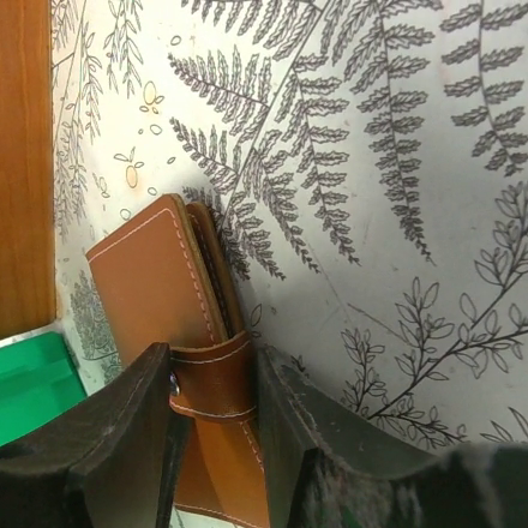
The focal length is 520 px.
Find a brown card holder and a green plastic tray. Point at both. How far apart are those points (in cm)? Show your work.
Brown card holder: at (160, 270), depth ≈ 15.8 cm
Green plastic tray: at (7, 389), depth ≈ 28.4 cm
Gap in the image plane ≈ 11.4 cm
Depth gap = 28.4 - 15.8 = 12.6 cm
Straight-line distance = √(gap in the image plane² + depth gap²) = √(11.4² + 12.6²) = 17.0 cm
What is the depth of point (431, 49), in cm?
8.8
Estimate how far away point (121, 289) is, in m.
0.181
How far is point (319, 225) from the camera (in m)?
0.121
